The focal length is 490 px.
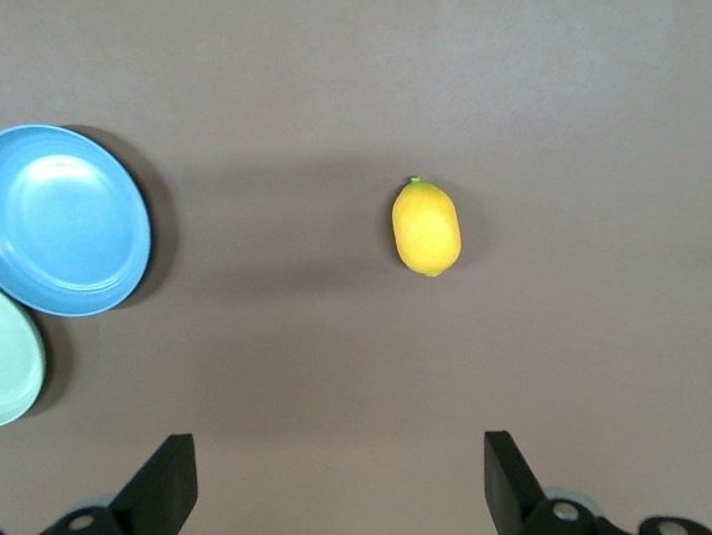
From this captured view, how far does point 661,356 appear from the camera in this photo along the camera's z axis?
0.498 metres

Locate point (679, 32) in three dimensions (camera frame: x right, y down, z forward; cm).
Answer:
(28.0, -20.3, 40.8)

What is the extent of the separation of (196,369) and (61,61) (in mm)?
342

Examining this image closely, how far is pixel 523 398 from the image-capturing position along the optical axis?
0.531 meters

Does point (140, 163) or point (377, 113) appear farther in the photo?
point (140, 163)

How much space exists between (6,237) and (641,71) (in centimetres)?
64.3

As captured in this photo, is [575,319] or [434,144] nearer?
[434,144]

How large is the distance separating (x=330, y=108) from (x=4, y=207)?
0.354 metres

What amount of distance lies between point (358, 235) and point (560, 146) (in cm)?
21.0

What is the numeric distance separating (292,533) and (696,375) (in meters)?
0.505

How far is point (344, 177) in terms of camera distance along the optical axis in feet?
1.578

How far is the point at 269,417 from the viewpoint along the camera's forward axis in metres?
0.575

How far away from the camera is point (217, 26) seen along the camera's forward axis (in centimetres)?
45.2

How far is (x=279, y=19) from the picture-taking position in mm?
444

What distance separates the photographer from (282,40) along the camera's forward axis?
44.9cm

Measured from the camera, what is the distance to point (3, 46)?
0.479 metres

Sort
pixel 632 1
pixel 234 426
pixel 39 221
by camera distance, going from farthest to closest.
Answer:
pixel 234 426, pixel 39 221, pixel 632 1

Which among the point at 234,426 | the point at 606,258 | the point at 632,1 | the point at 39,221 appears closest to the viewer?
the point at 632,1

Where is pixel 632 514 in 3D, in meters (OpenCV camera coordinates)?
(0.322, 0.287, 0.560)

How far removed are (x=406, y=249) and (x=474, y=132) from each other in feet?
0.419

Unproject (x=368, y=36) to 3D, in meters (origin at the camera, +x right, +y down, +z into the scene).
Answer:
(0.012, -0.209, 0.439)

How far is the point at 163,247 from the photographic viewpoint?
0.525m

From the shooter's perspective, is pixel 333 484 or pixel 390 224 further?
pixel 333 484
